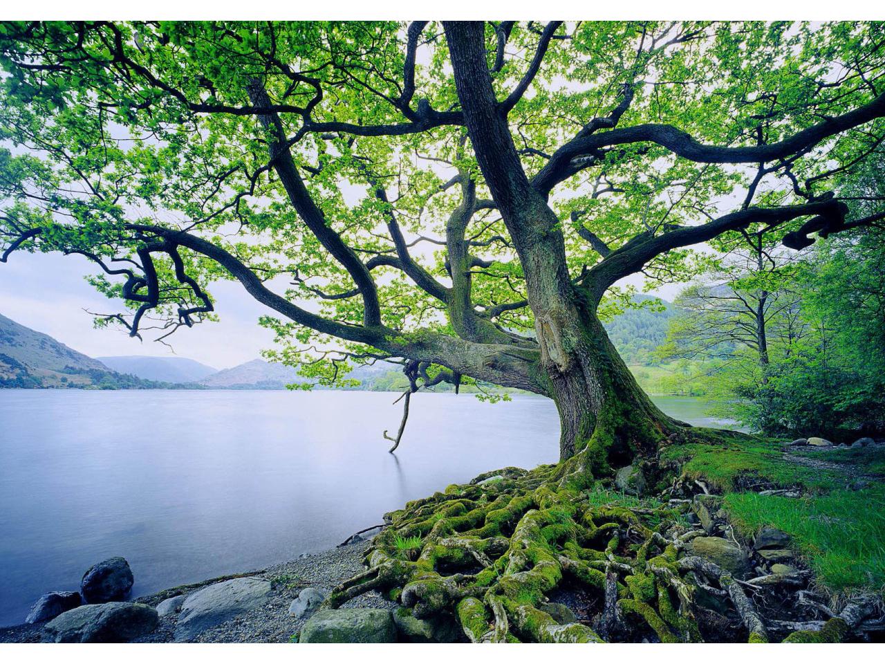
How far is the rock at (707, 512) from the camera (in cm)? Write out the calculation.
Opposite edges: (698, 495), (714, 534)
True size ≈ 34.0 cm
Size in pixels = √((714 − 698)² + (534 − 495)²) = 42 px
Focal length ≈ 330 px
Depth = focal length × true size ÷ size in pixels = 330 × 34.0 ÷ 42 = 267.1 cm
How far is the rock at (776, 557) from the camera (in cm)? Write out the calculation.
Opposite edges: (759, 556), (795, 555)
True size ≈ 21.4 cm
Size in pixels = √((795 − 759)² + (556 − 555)²) = 36 px
Depth = focal length × true size ÷ size in pixels = 330 × 21.4 ÷ 36 = 196.2 cm
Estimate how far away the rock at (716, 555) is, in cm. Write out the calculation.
Opposite edges: (690, 541), (749, 569)
True size ≈ 40.4 cm
Size in pixels = √((749 − 690)² + (569 − 541)²) = 65 px
Depth = focal length × true size ÷ size in pixels = 330 × 40.4 ÷ 65 = 205.1 cm
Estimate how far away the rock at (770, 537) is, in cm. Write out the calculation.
Opposite edges: (753, 539), (790, 538)
True size ≈ 23.4 cm
Size in pixels = √((790 − 753)² + (539 − 538)²) = 37 px
Depth = focal length × true size ÷ size in pixels = 330 × 23.4 ÷ 37 = 208.7 cm
